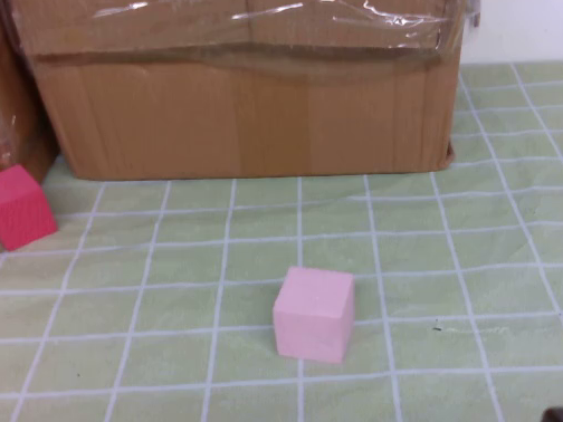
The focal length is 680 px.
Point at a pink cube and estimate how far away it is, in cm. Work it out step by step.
Position in the image: (314, 315)
Edges: (307, 358), (319, 269)
Apparent size = √((319 − 307)² + (358 − 269)²) = 90 px
Real size ≈ 4.7 cm
Depth = focal length × real size ÷ apparent size = 680 × 4.7 ÷ 90 = 35.5 cm
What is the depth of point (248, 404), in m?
0.335
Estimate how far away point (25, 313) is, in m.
0.388
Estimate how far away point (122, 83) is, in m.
0.435
